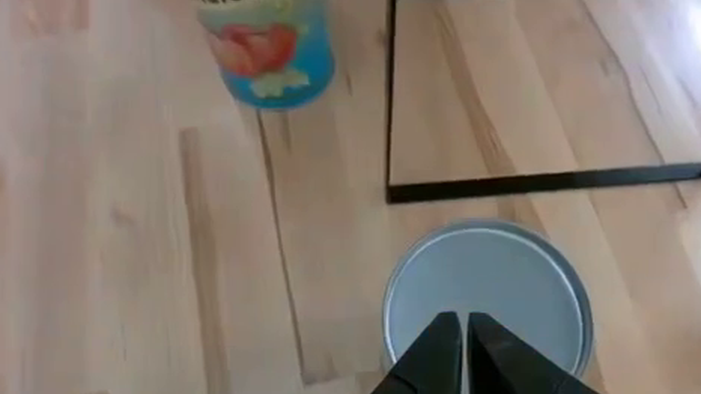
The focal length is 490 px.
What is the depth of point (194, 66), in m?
0.29
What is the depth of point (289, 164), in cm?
27.3
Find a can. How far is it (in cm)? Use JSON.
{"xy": [267, 30], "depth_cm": 22.5}
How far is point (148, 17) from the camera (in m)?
0.30
